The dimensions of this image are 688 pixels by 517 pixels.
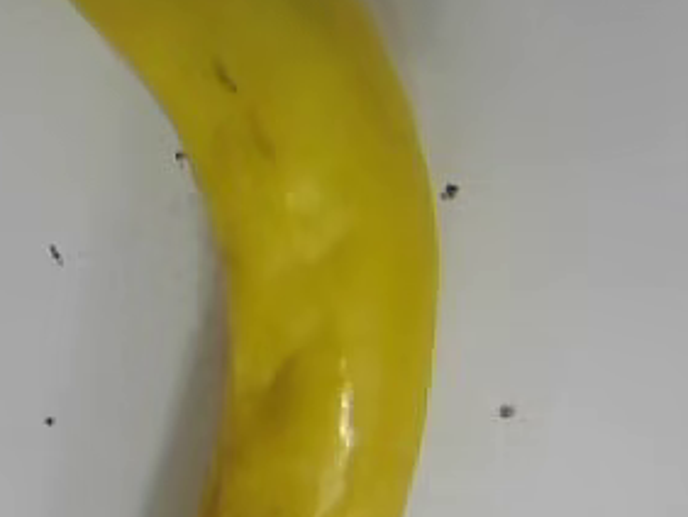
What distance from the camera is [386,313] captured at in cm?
19.6

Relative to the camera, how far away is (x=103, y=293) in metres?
0.226

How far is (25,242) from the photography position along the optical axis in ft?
0.734

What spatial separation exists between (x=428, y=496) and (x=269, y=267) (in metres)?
0.069

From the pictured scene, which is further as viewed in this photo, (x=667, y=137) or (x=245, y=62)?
(x=667, y=137)

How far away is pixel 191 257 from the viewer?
8.88 inches

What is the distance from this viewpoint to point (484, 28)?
0.715 ft

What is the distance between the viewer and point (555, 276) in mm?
229

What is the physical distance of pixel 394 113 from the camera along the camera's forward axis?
200 mm

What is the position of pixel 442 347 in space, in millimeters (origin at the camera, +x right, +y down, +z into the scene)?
(18, 16, 232)

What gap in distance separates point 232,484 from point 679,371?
87 millimetres

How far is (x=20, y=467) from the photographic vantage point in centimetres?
23.4

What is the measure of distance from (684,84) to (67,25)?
4.23 inches

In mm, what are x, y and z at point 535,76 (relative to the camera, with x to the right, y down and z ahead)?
(33, -32, 220)

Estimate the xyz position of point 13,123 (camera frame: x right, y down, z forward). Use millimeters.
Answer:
(-58, -24, 218)

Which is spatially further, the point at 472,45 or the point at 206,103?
the point at 472,45

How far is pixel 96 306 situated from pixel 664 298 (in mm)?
104

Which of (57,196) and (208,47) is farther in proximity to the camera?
(57,196)

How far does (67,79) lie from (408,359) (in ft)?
0.253

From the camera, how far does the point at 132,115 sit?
0.718ft
